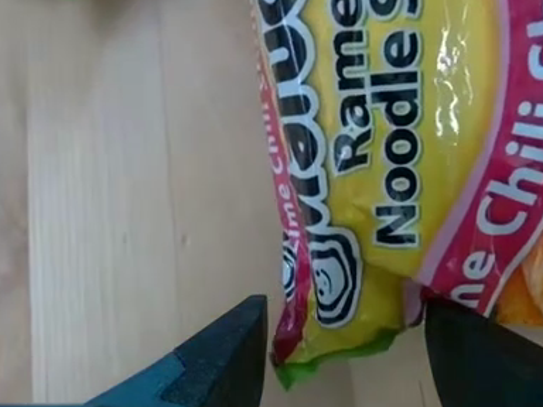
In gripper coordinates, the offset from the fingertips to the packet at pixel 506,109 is 2.4 centimetres right, 4.9 centimetres up and 1.8 centimetres back.
